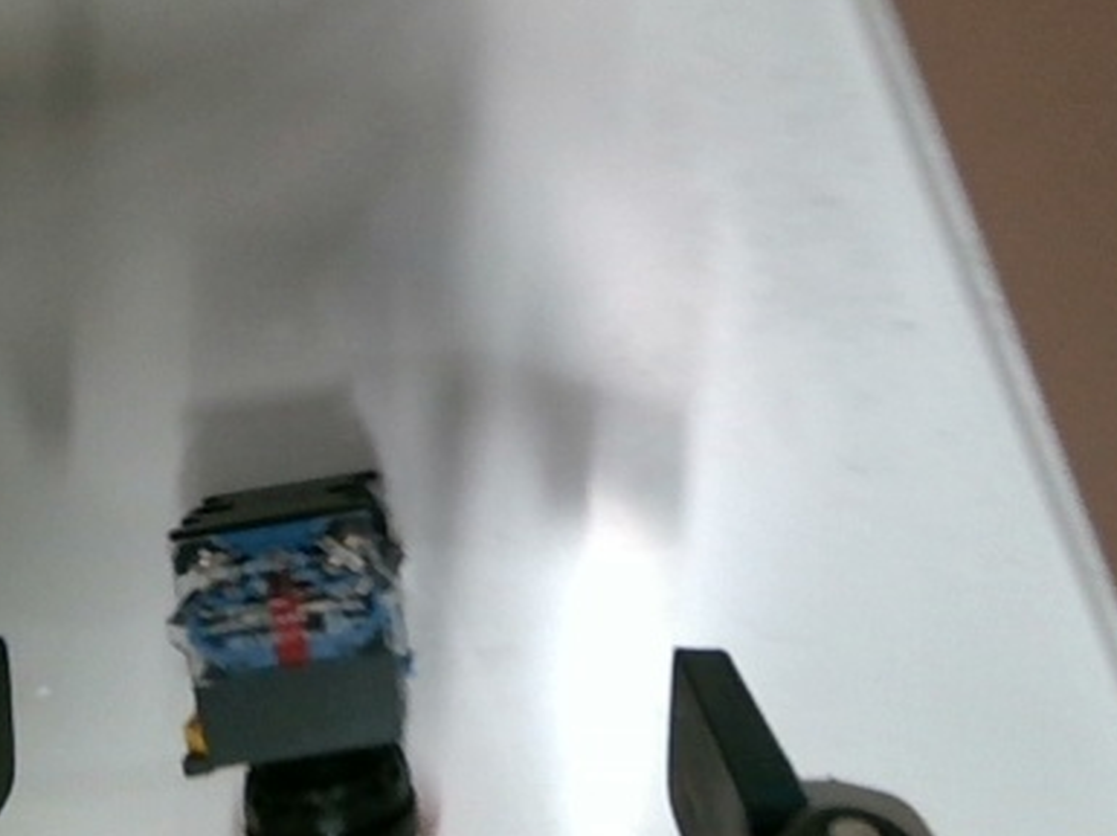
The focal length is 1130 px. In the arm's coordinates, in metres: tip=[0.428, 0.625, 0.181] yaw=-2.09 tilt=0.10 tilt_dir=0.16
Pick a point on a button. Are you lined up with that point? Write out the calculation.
Button: pixel (338, 735)
Going straight down, the gripper lands at: (370, 608)
Offset right in the picture ≈ -0.006 m
Offset up in the picture ≈ -0.022 m
Picture right, in the arm's axes = (cos(yaw), sin(yaw)) = (cos(-2.09), sin(-2.09)) = (-0.496, -0.868)
Picture up, in the arm's axes = (-sin(yaw), cos(yaw)) = (0.868, -0.496)
Move = offset right × picture right + offset up × picture up = -0.006 × (-0.496, -0.868) + (-0.022) × (0.868, -0.496) = (-0.016, 0.016) m
New position = tip + move = (0.428, 0.625) + (-0.016, 0.016) = (0.412, 0.641) m
Length of the move = √((-0.016)² + 0.016²) = 0.023 m
Lined up (within 0.02 m)? 0.023 ≥ 0.02, so no
